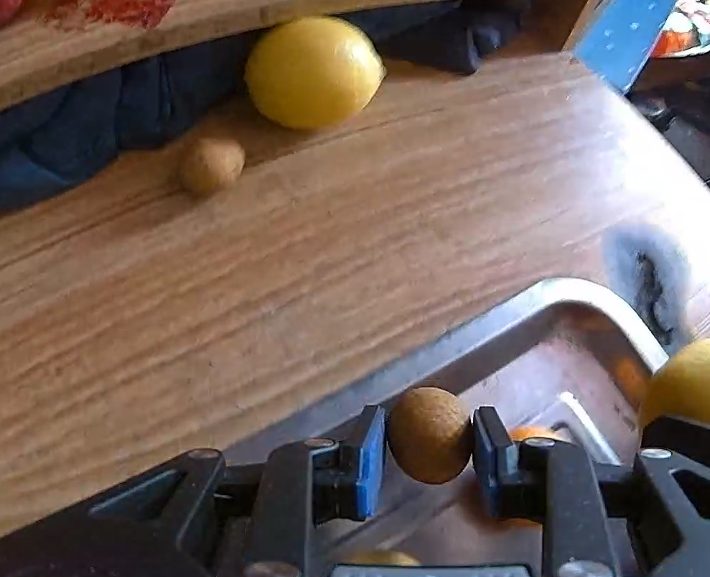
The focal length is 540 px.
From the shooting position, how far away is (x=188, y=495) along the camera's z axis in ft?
0.272

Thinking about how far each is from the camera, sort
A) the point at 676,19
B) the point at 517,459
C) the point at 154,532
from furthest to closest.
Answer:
the point at 676,19 → the point at 517,459 → the point at 154,532

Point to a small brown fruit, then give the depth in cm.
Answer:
(428, 435), 13.4 cm

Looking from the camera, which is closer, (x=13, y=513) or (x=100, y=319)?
(x=13, y=513)

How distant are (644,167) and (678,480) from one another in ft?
0.835

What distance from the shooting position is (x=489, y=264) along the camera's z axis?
229 millimetres

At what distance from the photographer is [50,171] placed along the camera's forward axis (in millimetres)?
207

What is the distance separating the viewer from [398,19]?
267 millimetres

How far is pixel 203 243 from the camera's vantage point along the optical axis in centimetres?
21.4

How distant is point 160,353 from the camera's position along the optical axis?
7.43 inches

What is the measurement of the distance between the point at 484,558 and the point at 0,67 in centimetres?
25.9

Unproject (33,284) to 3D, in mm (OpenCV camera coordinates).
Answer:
(-134, -2, 192)

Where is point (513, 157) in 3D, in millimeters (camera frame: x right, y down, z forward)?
(82, -69, 265)

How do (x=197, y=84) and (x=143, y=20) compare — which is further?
(x=197, y=84)

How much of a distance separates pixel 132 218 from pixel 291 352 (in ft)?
0.301

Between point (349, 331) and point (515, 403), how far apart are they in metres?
0.070

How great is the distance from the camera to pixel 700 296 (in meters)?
0.237

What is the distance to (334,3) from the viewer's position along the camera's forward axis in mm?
214
